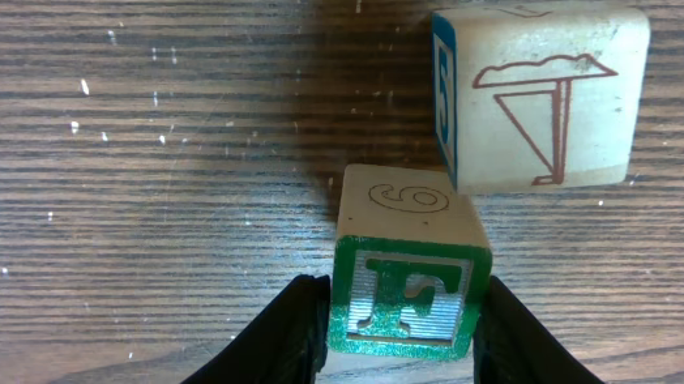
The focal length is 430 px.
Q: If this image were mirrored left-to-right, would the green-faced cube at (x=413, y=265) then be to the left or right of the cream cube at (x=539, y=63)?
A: right
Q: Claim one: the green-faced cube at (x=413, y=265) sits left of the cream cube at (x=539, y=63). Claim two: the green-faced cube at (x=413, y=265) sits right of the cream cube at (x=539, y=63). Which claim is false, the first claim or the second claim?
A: the second claim
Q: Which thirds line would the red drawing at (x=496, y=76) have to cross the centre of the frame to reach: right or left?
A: left
